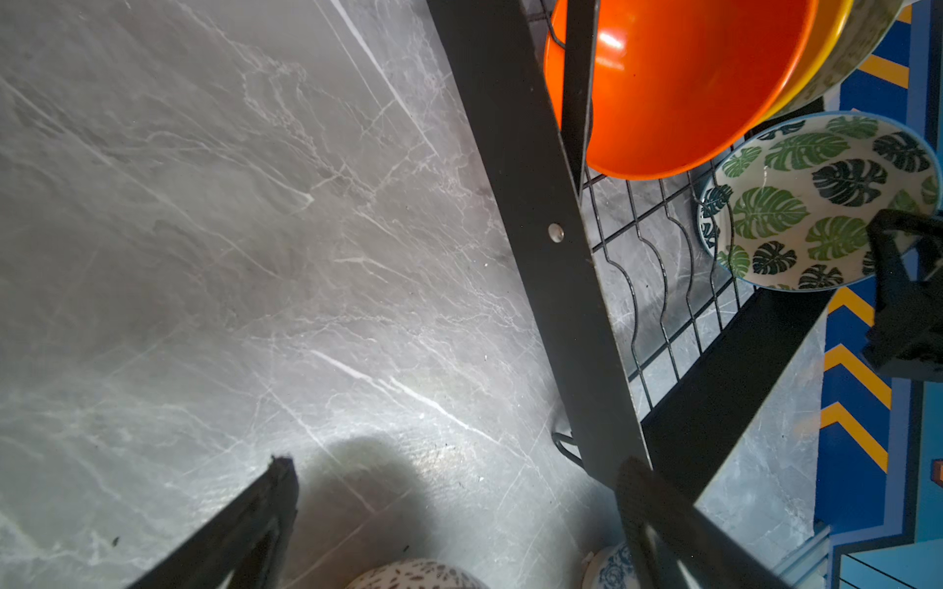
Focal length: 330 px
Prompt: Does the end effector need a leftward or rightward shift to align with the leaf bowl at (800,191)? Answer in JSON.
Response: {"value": "right"}

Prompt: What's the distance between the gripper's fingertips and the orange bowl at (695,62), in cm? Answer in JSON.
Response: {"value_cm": 21.2}

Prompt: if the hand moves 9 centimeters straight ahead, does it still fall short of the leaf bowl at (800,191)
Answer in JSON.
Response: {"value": true}

